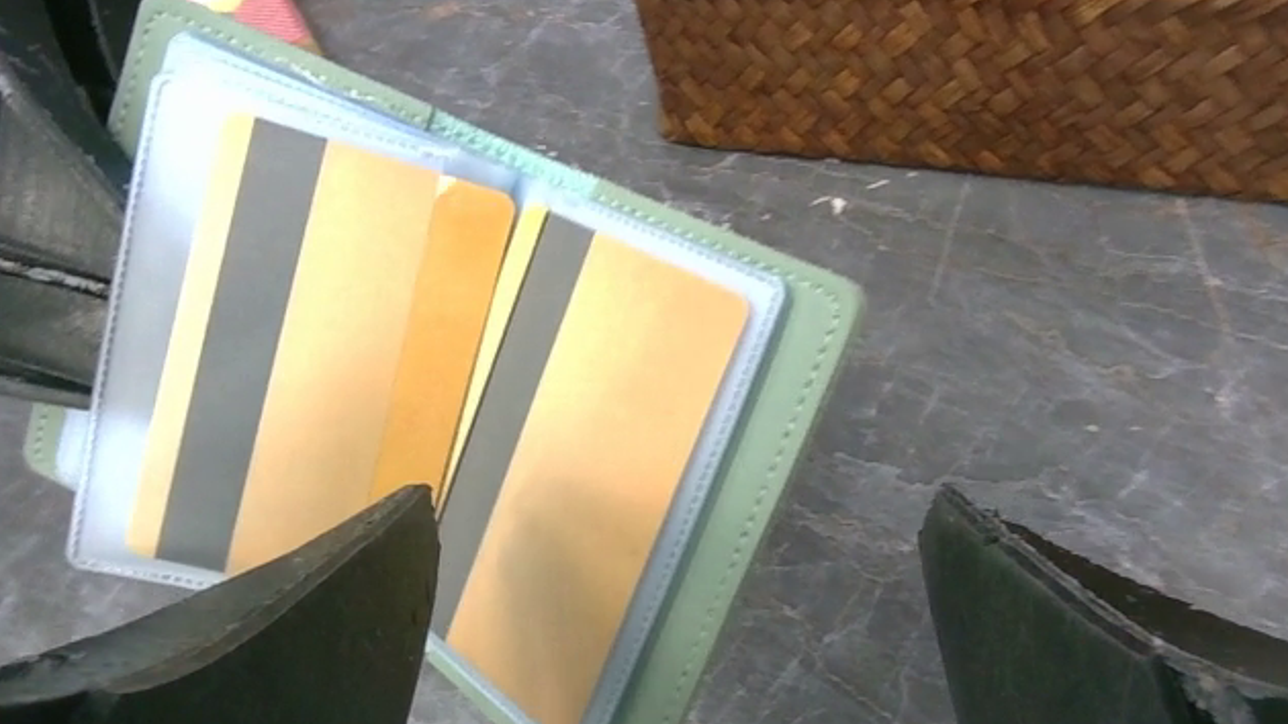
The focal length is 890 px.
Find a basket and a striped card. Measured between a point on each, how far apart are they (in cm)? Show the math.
Basket: at (1256, 93), depth ≈ 26.1 cm
Striped card: at (346, 254), depth ≈ 15.8 cm
Difference in the image plane ≈ 24.0 cm
Depth difference = 26.1 - 15.8 = 10.3 cm
Straight-line distance = √(difference in the image plane² + depth difference²) = √(24.0² + 10.3²) = 26.1 cm
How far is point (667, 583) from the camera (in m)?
0.150
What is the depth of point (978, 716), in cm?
12.2
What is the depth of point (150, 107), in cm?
15.5
